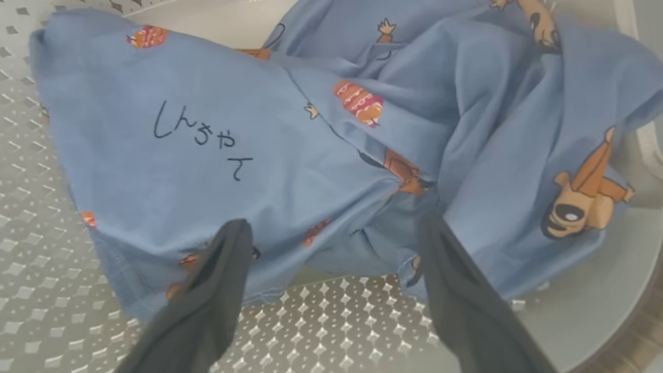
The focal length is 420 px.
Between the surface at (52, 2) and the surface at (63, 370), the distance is 16.3cm.
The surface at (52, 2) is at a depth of 19.4cm.
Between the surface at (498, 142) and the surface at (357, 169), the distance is 5.1cm.
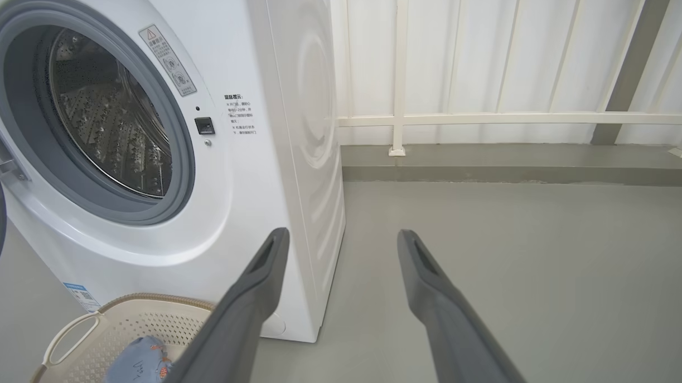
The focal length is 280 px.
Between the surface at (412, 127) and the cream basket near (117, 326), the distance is 113.4cm.
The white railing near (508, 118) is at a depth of 101.1cm.
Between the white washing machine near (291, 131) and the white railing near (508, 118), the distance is 95.2cm.
